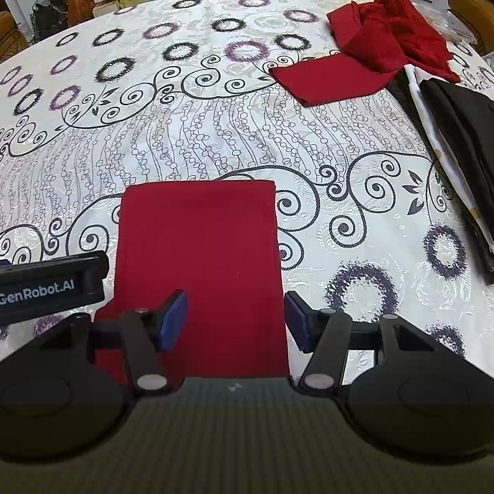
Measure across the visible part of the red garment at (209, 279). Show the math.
Actual size ≈ 12.9 cm
Opposite edges: (114, 284), (281, 276)
Size in pixels = √((281 - 114)² + (284 - 276)²) = 167 px
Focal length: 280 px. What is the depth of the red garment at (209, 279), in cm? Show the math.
Depth = focal length · actual size / size in pixels = 280 · 12.9 / 167 = 21.6 cm
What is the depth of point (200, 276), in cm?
20.5
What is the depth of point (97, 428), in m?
0.038
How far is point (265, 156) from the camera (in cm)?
27.6
